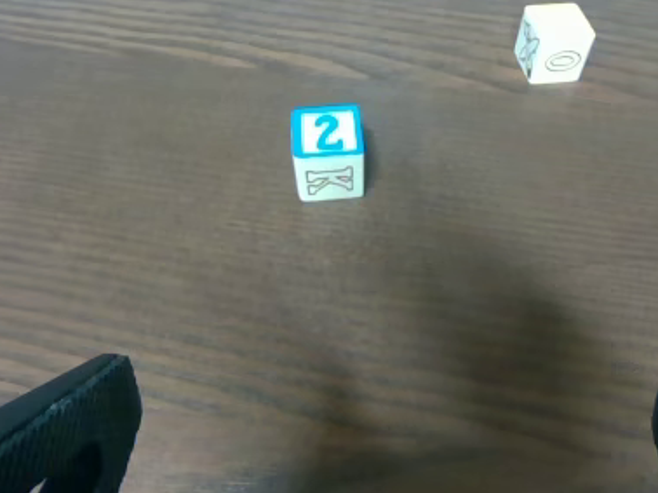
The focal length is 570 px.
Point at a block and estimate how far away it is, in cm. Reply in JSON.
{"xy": [328, 140], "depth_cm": 23.7}
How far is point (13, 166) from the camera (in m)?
0.26
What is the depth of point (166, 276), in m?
0.23
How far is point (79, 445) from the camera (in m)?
0.08
